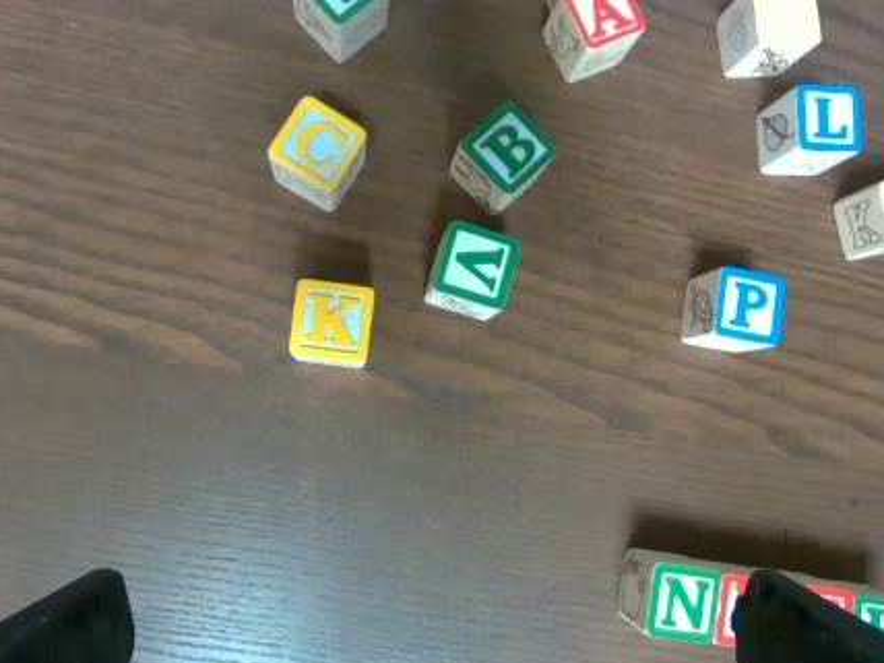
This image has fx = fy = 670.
### I'm wondering whether the wooden cube @ (x=321, y=145) is less wide than 20 millimetres. Yes or no?
no

